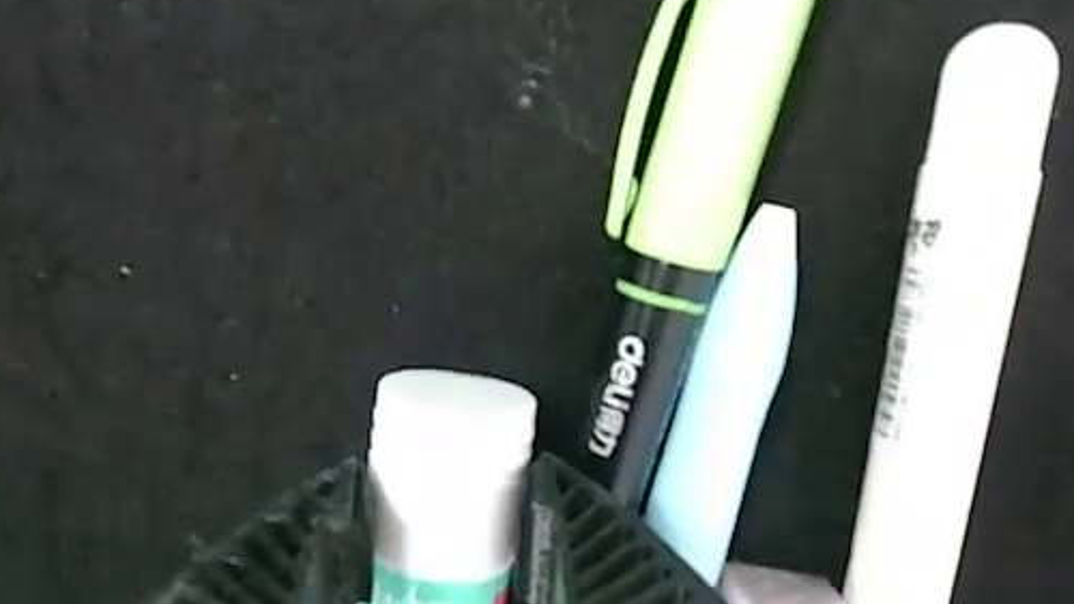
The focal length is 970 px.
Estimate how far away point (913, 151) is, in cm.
12.3
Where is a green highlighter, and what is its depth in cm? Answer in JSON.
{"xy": [712, 123], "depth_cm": 11.7}
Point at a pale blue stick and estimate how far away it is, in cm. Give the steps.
Position in the image: (720, 403)
Edge pixels: (689, 377), (769, 402)
Span in the image = √((769 − 689)² + (402 − 377)²) = 84 px
True span ≈ 1.1 cm
Distance from the camera = focal length × true span ÷ span in the image = 970 × 1.1 ÷ 84 = 12.7 cm
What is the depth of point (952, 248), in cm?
11.9
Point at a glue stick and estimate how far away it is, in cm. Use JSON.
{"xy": [441, 510], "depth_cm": 12.1}
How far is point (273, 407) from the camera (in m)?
0.141
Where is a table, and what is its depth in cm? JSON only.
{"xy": [89, 123], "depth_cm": 13.0}
